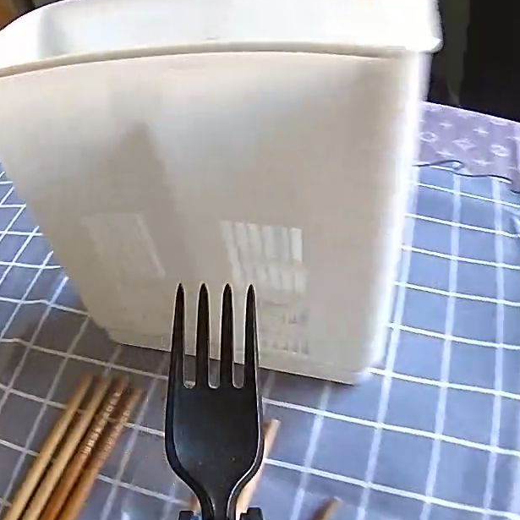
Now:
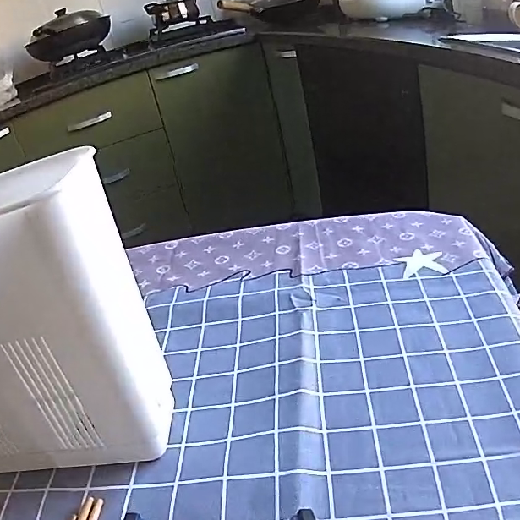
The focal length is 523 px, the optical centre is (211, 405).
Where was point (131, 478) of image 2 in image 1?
[322, 402]
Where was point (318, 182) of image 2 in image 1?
[464, 53]
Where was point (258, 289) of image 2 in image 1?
[474, 192]
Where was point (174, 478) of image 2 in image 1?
[376, 418]
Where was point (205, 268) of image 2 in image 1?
hidden
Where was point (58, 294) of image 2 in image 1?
[354, 188]
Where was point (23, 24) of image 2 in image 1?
out of view
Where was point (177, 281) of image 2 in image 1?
hidden
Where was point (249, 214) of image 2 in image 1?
hidden
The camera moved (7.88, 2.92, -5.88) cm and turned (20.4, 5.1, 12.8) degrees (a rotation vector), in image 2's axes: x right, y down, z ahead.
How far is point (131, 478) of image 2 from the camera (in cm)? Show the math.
In image 1: (322, 402)
Lens distortion: small
Without the rotation = (322, 402) rotated by (-20.4, -5.1, -12.8) degrees = (297, 572)
Parallax in x = 297 - 131 = 166 px
Pixels from centre = 297 - 211 = 86 px
Depth = (focal length * move right - pixels from centre * move ahead) / parallax = (523 * 7.88 - 86 * (-5.88)) / 166 = (4121.24 - (-505.68)) / 166 = 4626.92 / 166 = 27.9 cm
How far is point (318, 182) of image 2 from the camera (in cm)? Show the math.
In image 1: (464, 53)
Lens distortion: too large to triangulate
Depth ~ 154.8 cm
